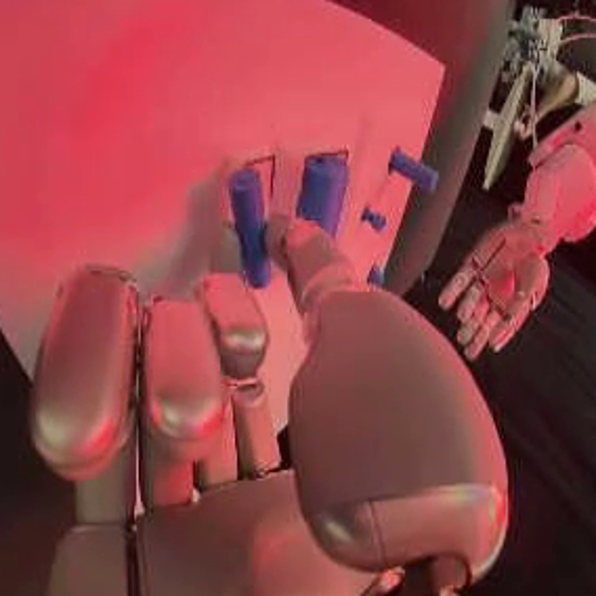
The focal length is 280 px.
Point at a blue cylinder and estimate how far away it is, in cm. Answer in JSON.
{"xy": [324, 181], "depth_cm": 14.0}
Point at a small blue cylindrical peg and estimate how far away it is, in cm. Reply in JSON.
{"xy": [418, 175], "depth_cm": 21.3}
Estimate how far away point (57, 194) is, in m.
0.078
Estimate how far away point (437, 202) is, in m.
0.469
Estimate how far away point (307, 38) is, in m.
0.119
